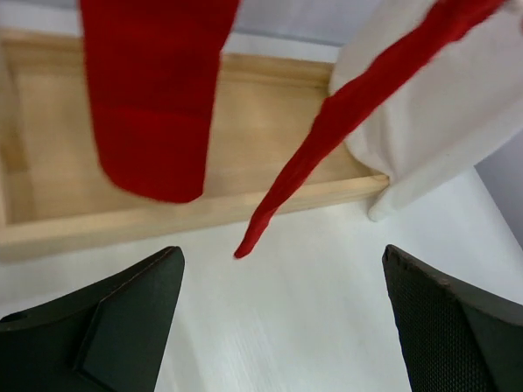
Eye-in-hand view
the white cloth located at 487,85 horizontal offset from tool tip - Right: 9.4 inches.
viewer distance to the white cloth located at 487,85 - 15.4 inches.
gripper lateral delta to the red sock located at 152,52 - Left: 3.0 inches.
forward reach from the gripper tips to the red sock located at 152,52 - 4.7 inches.
